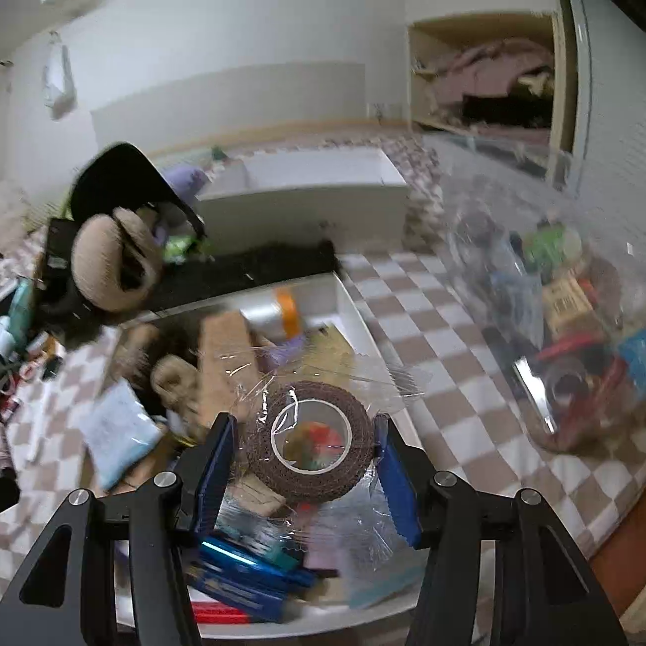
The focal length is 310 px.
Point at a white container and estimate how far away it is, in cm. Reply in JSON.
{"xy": [347, 196], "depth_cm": 38.3}
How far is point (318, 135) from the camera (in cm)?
106.7
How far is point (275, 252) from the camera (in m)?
0.420
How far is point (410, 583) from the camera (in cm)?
14.5
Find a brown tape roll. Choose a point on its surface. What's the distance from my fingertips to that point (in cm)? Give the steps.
Where the fingertips would meet: at (307, 426), depth ~ 12.9 cm
Brown tape roll: at (327, 404), depth ~ 11.0 cm
Ahead = object depth - fingertip depth = 11.0 - 12.9 = -1.9 cm
Right of the fingertips ~ 0.7 cm
Down from the fingertips ~ -1.4 cm
Straight-line distance = sqrt(ahead**2 + right**2 + down**2) = sqrt((-1.9)**2 + 0.7**2 + (-1.4)**2) = 2.5 cm
